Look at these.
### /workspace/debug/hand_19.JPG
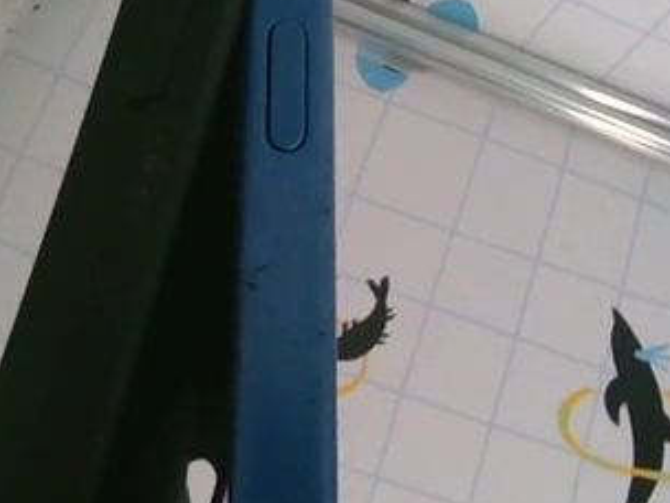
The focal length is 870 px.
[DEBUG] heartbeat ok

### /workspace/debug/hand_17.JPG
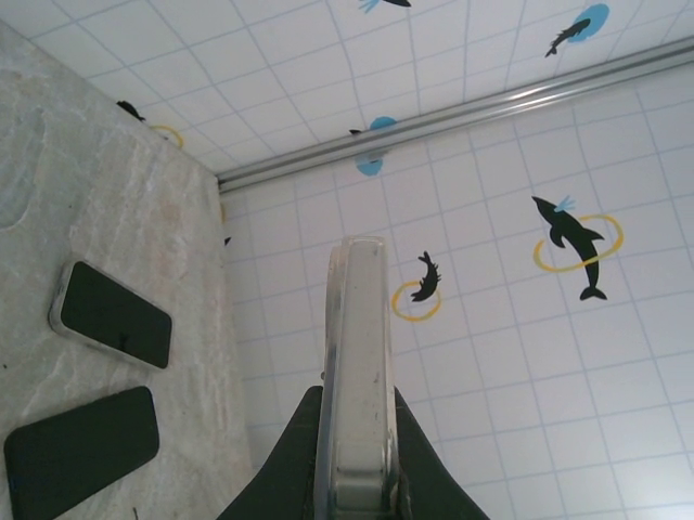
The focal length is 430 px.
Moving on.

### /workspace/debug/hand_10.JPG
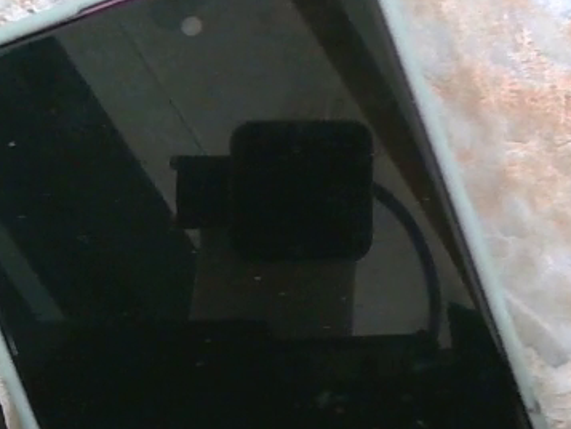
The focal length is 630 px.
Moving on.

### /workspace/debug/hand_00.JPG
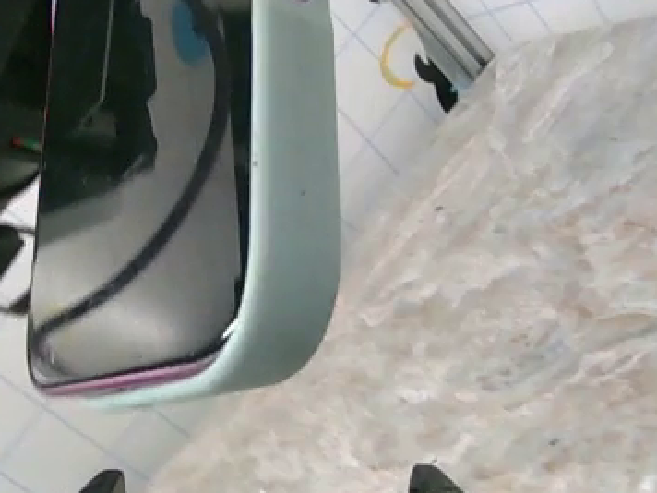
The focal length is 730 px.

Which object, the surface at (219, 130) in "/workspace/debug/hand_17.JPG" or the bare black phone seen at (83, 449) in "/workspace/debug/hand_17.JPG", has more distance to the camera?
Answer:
the surface at (219, 130) in "/workspace/debug/hand_17.JPG"
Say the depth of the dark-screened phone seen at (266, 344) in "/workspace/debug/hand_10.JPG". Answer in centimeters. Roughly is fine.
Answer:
10 cm
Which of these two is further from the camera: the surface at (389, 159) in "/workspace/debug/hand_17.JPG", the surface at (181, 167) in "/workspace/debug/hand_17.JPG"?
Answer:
the surface at (389, 159) in "/workspace/debug/hand_17.JPG"
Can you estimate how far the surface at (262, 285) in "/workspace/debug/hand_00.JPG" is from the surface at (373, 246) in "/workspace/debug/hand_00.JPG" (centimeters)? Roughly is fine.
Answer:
63 cm
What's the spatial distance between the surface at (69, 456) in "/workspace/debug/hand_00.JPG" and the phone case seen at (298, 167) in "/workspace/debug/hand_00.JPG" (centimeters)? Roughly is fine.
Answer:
74 cm
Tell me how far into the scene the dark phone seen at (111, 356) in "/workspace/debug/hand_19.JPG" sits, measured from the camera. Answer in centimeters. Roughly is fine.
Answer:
6 cm
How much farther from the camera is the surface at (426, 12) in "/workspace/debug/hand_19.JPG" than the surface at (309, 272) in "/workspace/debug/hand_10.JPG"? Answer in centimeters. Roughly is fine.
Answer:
64 cm
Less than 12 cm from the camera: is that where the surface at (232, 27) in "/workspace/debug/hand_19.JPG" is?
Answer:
yes
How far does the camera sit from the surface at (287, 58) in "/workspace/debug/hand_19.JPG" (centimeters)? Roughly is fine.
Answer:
8 cm
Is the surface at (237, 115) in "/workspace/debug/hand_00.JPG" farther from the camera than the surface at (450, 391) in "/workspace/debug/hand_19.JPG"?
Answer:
no
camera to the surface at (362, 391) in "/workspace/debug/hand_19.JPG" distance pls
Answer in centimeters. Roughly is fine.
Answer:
66 cm
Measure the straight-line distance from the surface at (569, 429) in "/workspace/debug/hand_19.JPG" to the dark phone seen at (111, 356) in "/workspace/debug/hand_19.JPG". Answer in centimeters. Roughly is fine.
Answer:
67 cm
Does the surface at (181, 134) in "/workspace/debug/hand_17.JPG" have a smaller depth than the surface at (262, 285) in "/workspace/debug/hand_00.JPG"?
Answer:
no
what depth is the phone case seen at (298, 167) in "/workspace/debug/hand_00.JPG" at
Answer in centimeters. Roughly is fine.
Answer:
8 cm
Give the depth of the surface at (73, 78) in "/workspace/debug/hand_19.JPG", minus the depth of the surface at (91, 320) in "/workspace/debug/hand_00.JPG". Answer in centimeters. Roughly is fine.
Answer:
58 cm
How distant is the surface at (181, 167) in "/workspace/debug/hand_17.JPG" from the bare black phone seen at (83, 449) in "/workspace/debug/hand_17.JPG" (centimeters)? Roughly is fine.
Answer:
41 cm
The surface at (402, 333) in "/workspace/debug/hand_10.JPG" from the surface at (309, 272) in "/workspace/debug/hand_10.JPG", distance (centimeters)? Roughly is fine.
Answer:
2 cm
